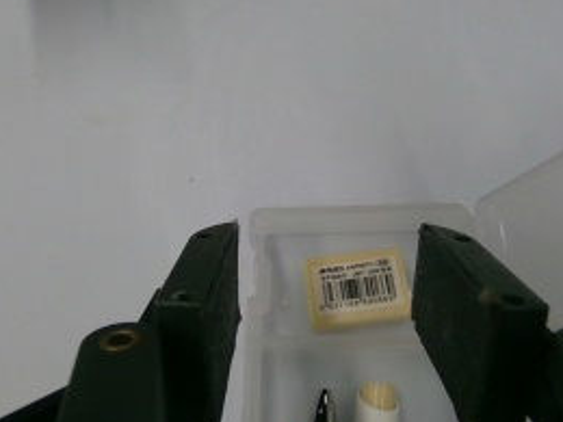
Which of these is closer to the viewer: the cream eraser located at (358,286) or the spot at (89,120)?
Answer: cream eraser located at (358,286)
Who is nearer to the camera, the spot at (193,355) or the spot at (551,111)?
Answer: spot at (193,355)
The spot at (211,178) vs the spot at (191,390), which is nearer the lens?
Answer: spot at (191,390)
